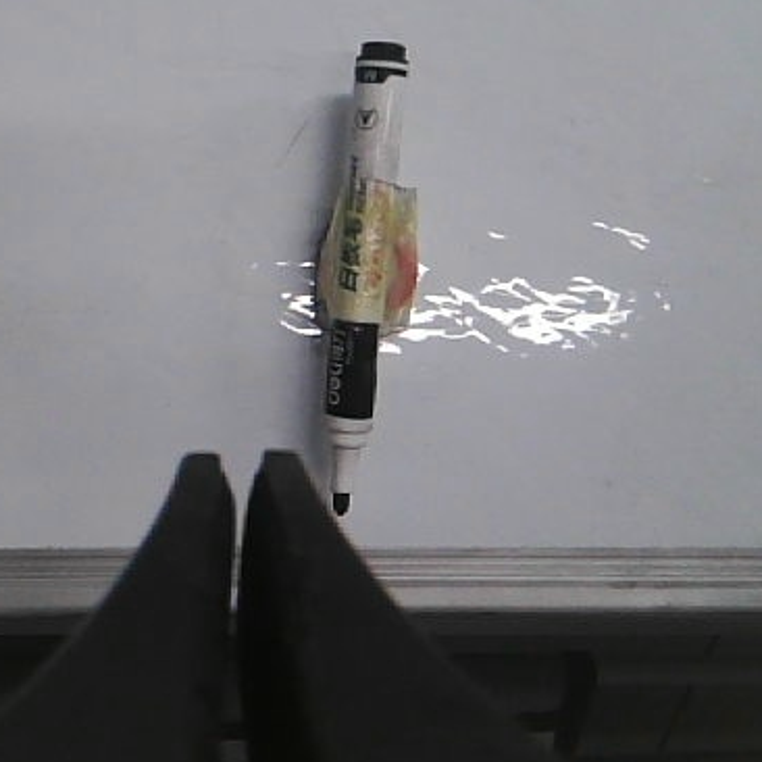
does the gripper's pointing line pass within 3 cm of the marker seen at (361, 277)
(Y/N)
N

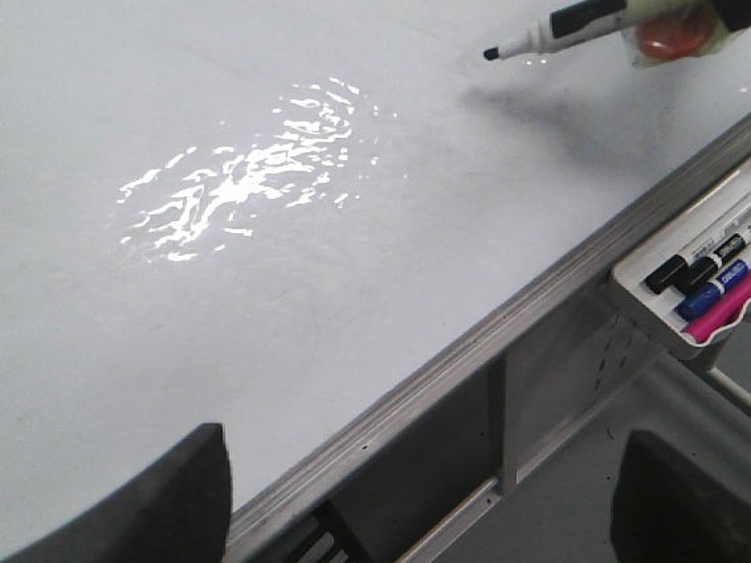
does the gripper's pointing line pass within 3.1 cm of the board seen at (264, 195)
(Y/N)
N

